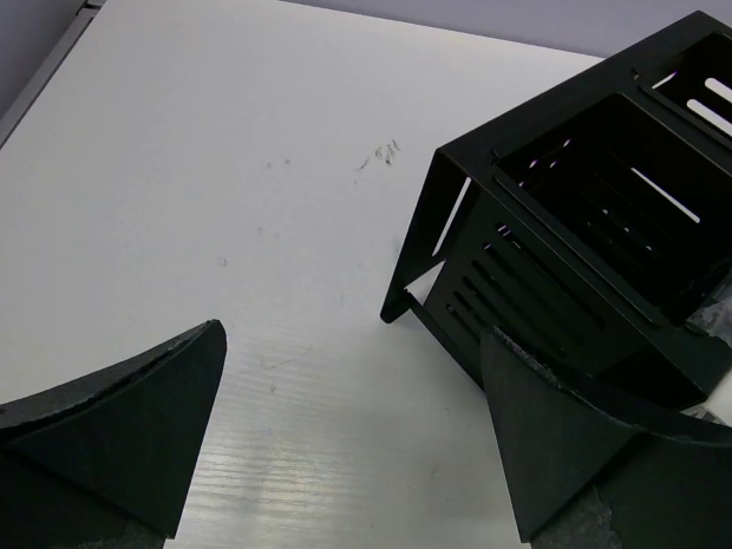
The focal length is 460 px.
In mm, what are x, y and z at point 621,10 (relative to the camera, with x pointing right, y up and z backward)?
(225, 233, -403)

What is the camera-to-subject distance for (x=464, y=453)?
232 mm

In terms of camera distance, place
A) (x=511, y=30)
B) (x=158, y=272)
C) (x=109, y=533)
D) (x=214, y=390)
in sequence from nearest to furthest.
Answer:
(x=109, y=533) → (x=214, y=390) → (x=158, y=272) → (x=511, y=30)

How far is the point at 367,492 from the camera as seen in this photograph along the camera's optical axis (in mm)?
217

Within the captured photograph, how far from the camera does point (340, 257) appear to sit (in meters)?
0.284

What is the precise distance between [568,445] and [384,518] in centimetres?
15.4

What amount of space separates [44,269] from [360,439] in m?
0.199

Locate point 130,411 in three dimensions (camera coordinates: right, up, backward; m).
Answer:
(-0.048, -0.028, -0.094)

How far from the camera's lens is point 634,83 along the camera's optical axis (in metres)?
0.189

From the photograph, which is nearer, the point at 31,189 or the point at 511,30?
the point at 31,189

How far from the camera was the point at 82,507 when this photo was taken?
0.079m

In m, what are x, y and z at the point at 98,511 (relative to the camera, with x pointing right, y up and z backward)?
(-0.049, -0.043, -0.084)

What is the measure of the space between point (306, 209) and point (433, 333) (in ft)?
0.377

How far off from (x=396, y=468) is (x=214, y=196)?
0.197 m

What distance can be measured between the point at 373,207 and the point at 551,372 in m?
0.220

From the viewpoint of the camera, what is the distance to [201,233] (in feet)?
0.923

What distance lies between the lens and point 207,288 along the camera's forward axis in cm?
26.3

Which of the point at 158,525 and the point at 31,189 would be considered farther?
the point at 31,189

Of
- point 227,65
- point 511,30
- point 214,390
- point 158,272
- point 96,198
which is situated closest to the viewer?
point 214,390

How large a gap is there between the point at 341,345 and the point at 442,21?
0.334 m

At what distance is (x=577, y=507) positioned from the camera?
0.266ft

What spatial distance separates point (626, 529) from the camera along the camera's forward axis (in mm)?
67
